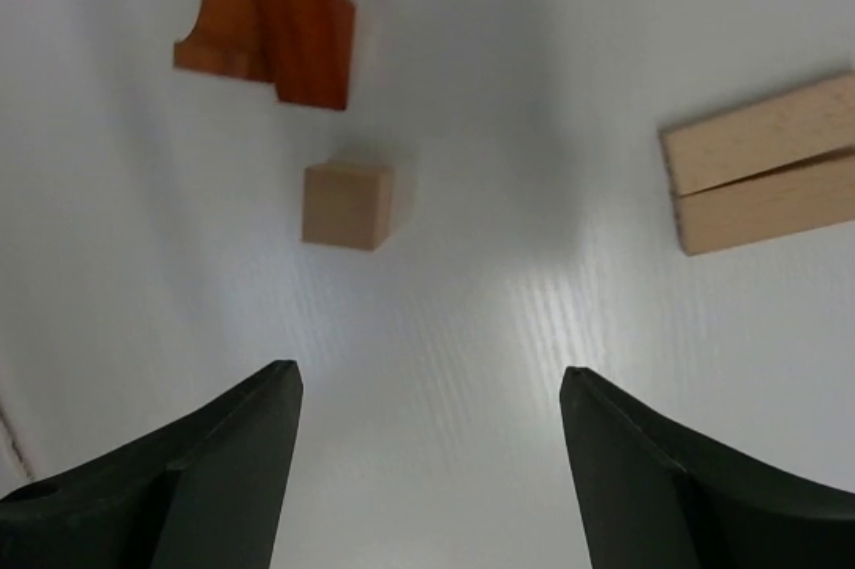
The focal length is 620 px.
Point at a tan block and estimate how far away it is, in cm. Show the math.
Location: (835, 115)
Edge pixels: (764, 102), (784, 163)
Span in pixels = sqrt((784 - 764)^2 + (163 - 102)^2) = 64 px
Real span ≈ 2.4 cm
Depth = focal length * real span / span in pixels = 620 * 2.4 / 64 = 23.2 cm
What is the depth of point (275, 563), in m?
0.318
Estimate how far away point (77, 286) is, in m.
0.286
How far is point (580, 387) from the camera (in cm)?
13.8
